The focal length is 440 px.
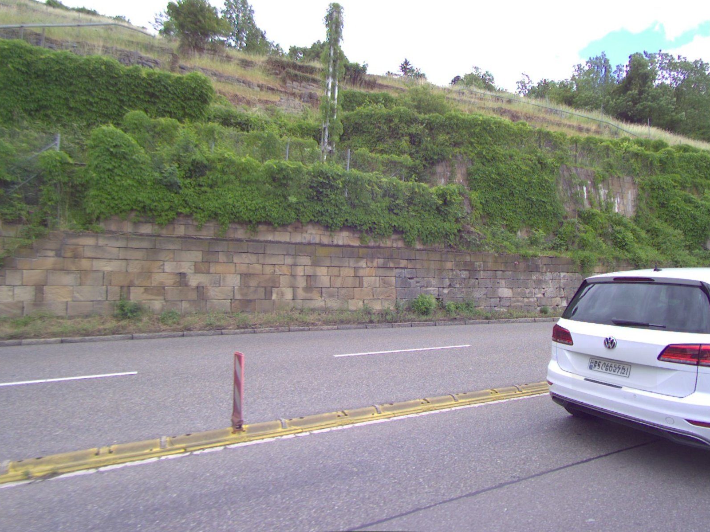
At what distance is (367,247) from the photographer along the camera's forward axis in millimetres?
12430

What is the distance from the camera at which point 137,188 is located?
33.1 feet

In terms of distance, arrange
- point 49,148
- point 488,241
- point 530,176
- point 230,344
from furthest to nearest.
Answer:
point 530,176, point 488,241, point 49,148, point 230,344

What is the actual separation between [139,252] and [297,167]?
14.3ft

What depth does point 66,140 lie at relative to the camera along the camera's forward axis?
11.4 meters

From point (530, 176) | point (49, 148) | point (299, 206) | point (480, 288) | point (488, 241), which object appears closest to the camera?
point (49, 148)

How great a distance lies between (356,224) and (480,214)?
6.16 m

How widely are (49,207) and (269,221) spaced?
476cm

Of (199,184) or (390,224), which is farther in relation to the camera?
(390,224)

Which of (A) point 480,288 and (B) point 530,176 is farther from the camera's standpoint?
(B) point 530,176

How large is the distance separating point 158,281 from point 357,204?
559 cm

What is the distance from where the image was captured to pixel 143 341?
27.9ft

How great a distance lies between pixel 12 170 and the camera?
10.3 meters

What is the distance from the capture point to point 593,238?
17499mm

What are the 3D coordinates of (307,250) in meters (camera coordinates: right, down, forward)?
(-1.25, -0.40, 11.59)

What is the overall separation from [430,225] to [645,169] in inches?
538

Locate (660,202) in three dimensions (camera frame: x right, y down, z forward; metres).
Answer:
(14.22, -2.84, 19.78)

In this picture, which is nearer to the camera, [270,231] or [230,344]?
[230,344]

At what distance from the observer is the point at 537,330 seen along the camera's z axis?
3.41 m

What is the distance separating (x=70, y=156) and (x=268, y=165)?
4.95m

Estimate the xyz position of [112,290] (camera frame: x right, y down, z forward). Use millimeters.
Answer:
(-5178, 506, 9554)

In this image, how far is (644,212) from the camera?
753 inches

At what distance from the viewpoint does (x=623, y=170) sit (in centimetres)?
1983
